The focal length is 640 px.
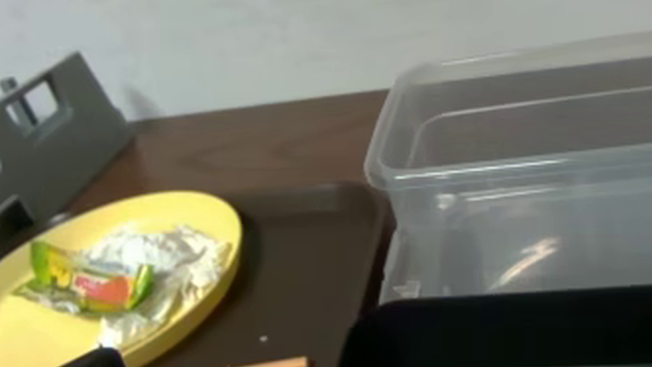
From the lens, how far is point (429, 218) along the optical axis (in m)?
0.297

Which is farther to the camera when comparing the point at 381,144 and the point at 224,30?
the point at 224,30

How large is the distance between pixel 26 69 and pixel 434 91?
0.514 meters

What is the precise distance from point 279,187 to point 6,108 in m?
0.232

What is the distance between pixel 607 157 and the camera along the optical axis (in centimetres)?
25.2

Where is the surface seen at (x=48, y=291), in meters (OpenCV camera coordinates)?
(-0.179, 0.071, 0.454)

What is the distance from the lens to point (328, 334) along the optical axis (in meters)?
0.353

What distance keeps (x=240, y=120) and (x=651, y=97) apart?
0.402 m

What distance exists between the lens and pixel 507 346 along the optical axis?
290 millimetres

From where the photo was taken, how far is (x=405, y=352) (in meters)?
0.307

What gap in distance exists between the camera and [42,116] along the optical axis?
2.009 feet

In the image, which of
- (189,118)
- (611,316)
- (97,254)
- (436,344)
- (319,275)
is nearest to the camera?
(611,316)

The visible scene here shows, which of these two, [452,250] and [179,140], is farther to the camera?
[179,140]

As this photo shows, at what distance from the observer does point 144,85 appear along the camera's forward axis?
2.290ft

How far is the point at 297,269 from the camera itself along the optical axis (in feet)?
1.348

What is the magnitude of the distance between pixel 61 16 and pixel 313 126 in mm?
285

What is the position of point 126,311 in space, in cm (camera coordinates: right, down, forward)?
(-11.4, 7.5, 39.8)

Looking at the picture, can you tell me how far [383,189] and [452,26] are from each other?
1.093 ft

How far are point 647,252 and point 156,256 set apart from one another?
300mm

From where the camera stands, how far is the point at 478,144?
39.8cm

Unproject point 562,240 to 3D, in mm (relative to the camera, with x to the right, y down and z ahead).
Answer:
(112, 27, 289)

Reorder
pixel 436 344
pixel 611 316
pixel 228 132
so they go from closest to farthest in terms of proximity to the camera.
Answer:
pixel 611 316 < pixel 436 344 < pixel 228 132
